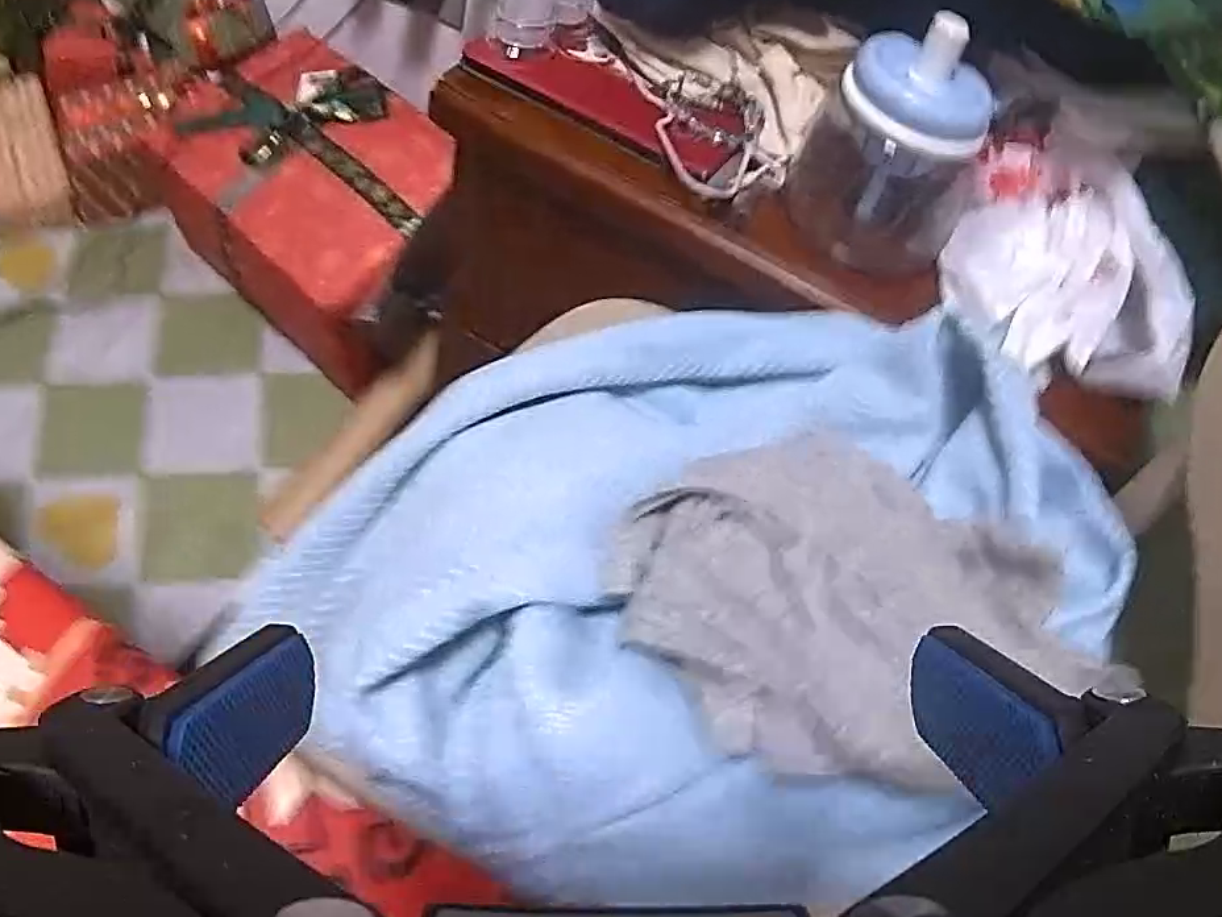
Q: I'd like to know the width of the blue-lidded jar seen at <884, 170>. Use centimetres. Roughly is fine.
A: 10cm
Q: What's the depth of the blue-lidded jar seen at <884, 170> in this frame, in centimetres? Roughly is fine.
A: 56cm
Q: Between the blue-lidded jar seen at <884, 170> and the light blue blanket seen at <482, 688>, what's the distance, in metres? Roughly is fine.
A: 0.38m
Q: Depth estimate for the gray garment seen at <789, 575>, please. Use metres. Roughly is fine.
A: 0.38m
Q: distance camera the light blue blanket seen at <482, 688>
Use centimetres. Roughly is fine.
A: 36cm
